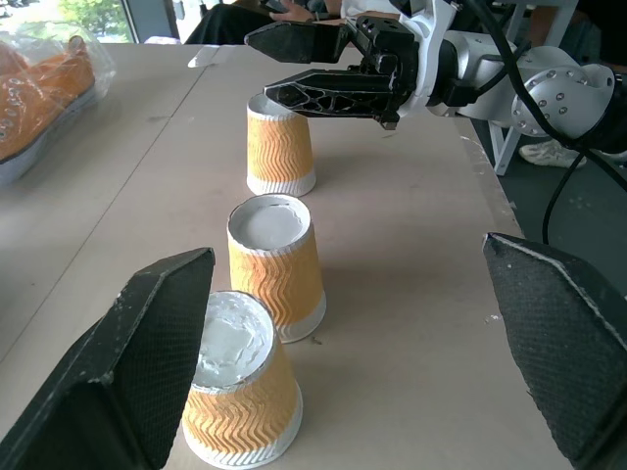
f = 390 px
<question>does the spot at 89,92 sit further than 240 millimetres away from the lens
[1] Yes
[2] No</question>
<answer>1</answer>
<question>Guess how far the spot at 455,63 is from the lens.
[1] 258 millimetres
[2] 33 millimetres
[3] 131 millimetres
[4] 66 millimetres</question>
<answer>1</answer>
<question>How far is the spot at 322,437 from where the picture was taken?
[1] 228 millimetres
[2] 149 millimetres
[3] 350 millimetres
[4] 97 millimetres</question>
<answer>1</answer>
